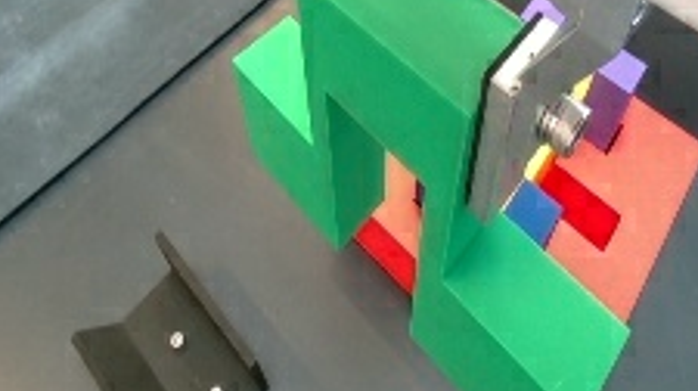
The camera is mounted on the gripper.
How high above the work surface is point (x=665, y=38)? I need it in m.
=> 0.055 m.
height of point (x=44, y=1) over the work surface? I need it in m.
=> 0.078 m.
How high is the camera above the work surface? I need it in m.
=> 0.379 m.
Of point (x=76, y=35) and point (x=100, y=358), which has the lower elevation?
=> Point (x=100, y=358).
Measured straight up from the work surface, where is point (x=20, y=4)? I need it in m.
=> 0.084 m.
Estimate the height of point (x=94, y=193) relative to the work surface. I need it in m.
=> 0.000 m.
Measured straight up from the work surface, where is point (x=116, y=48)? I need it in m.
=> 0.037 m.
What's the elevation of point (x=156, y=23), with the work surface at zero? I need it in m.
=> 0.034 m.
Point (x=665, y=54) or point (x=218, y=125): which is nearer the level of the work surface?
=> Point (x=218, y=125).
